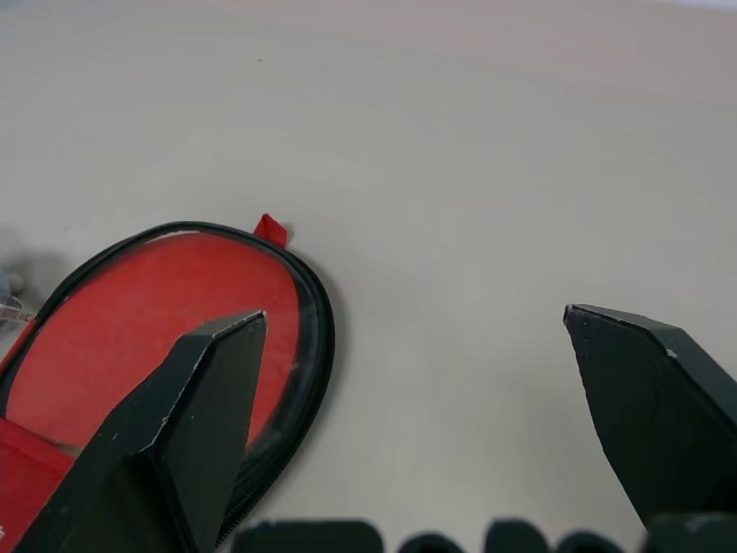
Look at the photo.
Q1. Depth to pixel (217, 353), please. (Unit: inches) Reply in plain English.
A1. Pixel (217, 353) has a depth from the camera of 2.9 inches.

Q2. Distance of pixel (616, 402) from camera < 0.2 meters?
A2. yes

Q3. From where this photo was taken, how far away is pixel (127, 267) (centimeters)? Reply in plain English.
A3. Looking through the camera, pixel (127, 267) is about 28.2 centimeters away.

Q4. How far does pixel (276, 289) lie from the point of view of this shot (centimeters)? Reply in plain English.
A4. In camera coordinates, pixel (276, 289) has a depth of 26.4 centimeters.

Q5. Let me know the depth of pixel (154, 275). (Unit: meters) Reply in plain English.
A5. Along the camera's viewing axis, pixel (154, 275) is 0.278 meters out.

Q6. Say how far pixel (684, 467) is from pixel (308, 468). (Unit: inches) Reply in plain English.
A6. The real-world distance between pixel (684, 467) and pixel (308, 468) is approximately 6.9 inches.

